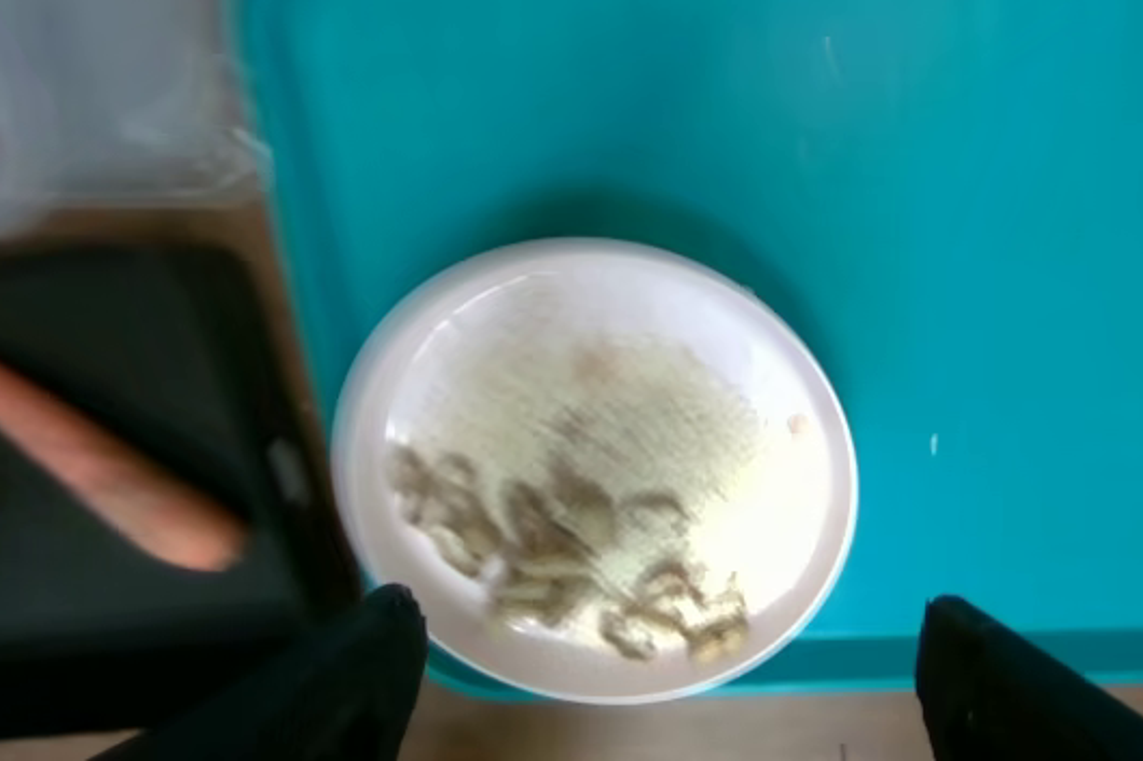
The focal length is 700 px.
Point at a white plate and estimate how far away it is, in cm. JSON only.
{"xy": [624, 289], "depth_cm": 23.5}
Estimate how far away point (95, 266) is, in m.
0.25
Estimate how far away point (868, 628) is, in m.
0.29
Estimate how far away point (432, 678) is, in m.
0.30
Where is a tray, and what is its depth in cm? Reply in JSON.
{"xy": [1018, 180], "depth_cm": 23.1}
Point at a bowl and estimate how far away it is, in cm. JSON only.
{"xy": [462, 395], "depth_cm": 25.7}
